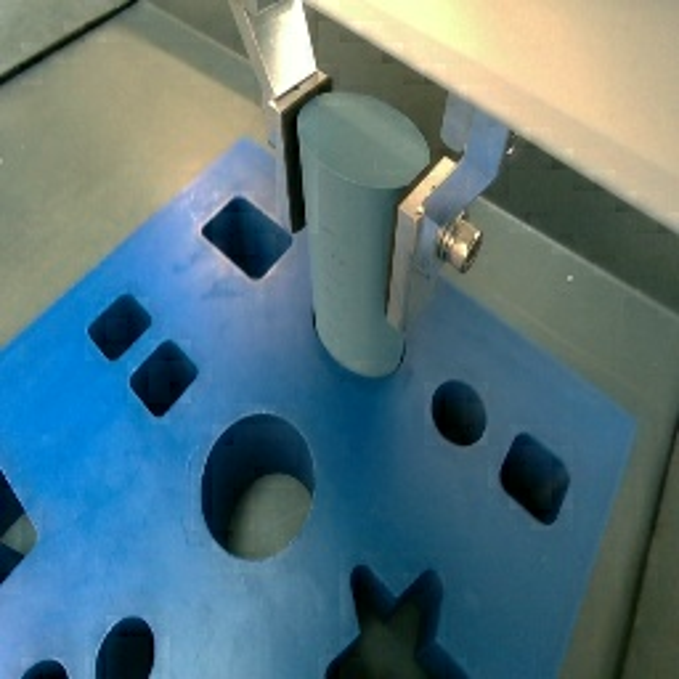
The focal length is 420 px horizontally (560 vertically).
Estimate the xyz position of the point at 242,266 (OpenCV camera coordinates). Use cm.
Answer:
(-5.5, -3.4, 25.5)

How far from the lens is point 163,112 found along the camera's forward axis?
0.349 meters

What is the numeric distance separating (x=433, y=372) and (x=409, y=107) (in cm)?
18.5

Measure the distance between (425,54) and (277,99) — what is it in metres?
0.058

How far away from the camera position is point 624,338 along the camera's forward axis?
244 millimetres

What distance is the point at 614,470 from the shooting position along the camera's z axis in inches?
6.20

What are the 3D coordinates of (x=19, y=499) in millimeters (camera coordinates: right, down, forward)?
(-117, 45, 153)

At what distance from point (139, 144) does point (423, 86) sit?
0.223 meters

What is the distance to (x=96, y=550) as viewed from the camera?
0.146m

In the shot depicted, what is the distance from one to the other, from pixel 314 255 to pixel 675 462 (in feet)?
0.663

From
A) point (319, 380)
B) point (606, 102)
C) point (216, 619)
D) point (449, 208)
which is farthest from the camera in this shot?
point (319, 380)

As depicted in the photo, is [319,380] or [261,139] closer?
[319,380]

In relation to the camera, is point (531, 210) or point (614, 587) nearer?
point (614, 587)

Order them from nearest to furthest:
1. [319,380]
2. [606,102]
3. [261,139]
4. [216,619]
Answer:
1. [606,102]
2. [216,619]
3. [319,380]
4. [261,139]

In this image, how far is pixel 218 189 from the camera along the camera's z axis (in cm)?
22.8

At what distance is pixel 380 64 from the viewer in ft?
0.981

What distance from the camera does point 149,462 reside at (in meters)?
0.160

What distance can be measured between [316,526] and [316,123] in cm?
10.3

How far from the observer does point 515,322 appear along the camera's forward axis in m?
0.250

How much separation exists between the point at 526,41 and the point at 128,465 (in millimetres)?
162

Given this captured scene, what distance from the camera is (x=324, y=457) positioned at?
0.161 meters

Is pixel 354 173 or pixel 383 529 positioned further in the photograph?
pixel 383 529

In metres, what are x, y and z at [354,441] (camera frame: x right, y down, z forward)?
(0.009, 0.030, 0.164)
